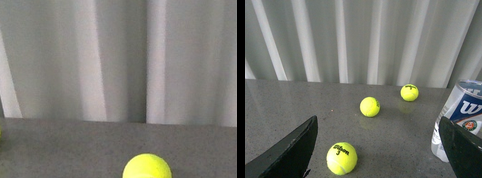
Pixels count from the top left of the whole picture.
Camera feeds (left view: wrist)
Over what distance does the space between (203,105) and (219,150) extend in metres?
0.124

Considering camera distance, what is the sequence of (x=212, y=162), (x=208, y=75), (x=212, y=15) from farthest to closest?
(x=208, y=75) > (x=212, y=15) > (x=212, y=162)

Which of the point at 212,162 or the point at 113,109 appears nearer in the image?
the point at 212,162

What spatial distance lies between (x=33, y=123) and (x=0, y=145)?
0.292ft

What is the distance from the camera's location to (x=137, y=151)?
61.7 cm

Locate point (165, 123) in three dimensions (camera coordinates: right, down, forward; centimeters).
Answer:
(9.3, 6.9, 70.3)

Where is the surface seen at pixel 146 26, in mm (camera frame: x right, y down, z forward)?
(52, -111, 663)

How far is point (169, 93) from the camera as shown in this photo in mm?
671

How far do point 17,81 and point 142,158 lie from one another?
0.323 m

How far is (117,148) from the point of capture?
0.628 meters

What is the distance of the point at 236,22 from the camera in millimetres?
620

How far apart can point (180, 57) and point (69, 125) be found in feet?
0.818

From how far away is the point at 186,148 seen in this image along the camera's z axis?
24.46 inches

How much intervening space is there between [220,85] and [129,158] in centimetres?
23.4

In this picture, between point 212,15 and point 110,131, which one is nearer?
point 212,15

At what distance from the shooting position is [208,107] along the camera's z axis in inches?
28.27

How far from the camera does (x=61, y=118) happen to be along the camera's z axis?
0.759 meters

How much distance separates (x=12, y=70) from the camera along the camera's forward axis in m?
0.680

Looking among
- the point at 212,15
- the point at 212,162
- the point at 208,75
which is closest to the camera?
the point at 212,162

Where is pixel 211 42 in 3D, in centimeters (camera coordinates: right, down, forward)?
(16.8, -8.4, 65.3)

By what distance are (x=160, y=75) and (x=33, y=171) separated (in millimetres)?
272

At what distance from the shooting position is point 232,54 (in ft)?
2.121
